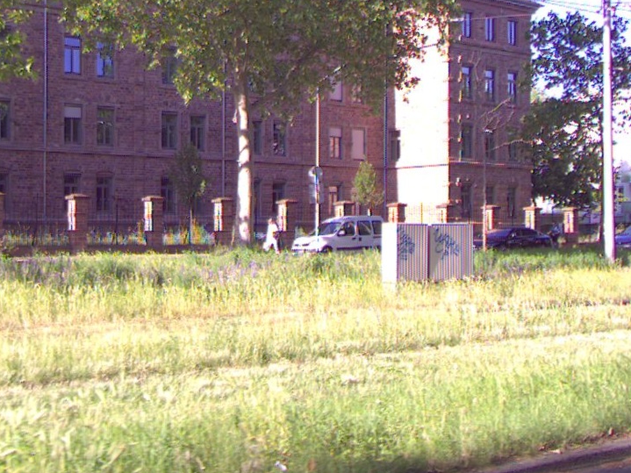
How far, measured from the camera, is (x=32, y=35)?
4540 centimetres

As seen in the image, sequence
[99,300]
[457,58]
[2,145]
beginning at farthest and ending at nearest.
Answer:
[457,58] > [2,145] > [99,300]

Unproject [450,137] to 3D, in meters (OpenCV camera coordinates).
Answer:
(8.59, -6.29, 59.37)

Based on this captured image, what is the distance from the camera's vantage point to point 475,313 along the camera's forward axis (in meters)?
11.7

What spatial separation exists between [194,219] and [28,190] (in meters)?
9.52

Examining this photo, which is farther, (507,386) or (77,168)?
(77,168)

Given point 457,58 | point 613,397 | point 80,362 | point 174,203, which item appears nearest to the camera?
point 613,397

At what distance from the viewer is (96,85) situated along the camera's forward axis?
158 ft

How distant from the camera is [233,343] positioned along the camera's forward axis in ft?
29.6

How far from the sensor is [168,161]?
45.4 meters

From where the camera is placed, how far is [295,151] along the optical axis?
190 ft

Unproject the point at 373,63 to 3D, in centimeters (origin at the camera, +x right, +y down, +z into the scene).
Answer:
(176, -541, 2879)

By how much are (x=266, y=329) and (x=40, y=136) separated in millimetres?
39386

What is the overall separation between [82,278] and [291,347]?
19.6 feet

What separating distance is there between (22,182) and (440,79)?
28416 mm

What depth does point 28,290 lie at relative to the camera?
12212mm

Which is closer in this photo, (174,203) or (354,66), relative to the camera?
(354,66)

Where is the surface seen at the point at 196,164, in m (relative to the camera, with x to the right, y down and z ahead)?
(-6.35, -3.67, 45.33)

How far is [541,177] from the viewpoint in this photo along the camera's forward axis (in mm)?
83520

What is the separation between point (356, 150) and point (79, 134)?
21464mm

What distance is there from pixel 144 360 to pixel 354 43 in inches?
877

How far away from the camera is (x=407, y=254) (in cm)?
1701

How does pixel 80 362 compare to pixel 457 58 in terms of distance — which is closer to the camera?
pixel 80 362
